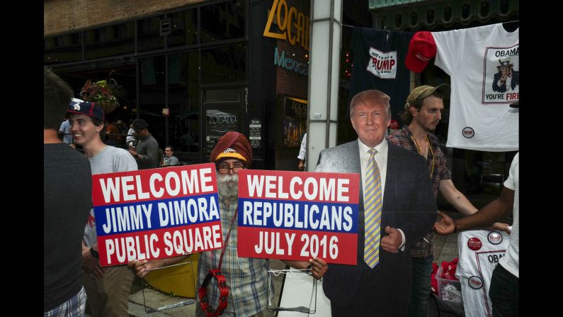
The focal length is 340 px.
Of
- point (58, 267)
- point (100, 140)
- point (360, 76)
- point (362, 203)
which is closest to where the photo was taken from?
point (58, 267)

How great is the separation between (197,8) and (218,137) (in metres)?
3.37

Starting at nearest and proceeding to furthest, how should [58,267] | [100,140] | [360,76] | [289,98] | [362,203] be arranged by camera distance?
1. [58,267]
2. [362,203]
3. [100,140]
4. [360,76]
5. [289,98]

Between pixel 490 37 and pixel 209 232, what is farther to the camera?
pixel 490 37

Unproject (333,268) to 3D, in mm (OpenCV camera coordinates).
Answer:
(342, 717, 2219)

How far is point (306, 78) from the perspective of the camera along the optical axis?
32.1 ft

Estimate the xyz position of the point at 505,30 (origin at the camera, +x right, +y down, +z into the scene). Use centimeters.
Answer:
(208, -119, 314)

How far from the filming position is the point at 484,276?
9.07 ft

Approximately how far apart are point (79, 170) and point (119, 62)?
949cm

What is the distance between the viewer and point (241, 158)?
7.47 ft

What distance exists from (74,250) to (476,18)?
658 cm

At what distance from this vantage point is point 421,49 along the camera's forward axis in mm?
3164

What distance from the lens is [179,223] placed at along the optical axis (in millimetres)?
2211

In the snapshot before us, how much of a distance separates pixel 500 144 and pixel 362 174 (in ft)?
5.25

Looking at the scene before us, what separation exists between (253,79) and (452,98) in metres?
5.81

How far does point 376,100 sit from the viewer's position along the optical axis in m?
2.16

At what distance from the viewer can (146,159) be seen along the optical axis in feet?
18.0

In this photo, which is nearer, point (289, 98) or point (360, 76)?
point (360, 76)

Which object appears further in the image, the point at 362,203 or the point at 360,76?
the point at 360,76

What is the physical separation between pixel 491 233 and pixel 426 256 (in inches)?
28.6

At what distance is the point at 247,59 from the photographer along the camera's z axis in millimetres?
8242

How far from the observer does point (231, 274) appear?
7.18 feet

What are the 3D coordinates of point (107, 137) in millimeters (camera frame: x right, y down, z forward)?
(-4971, -606, 9695)
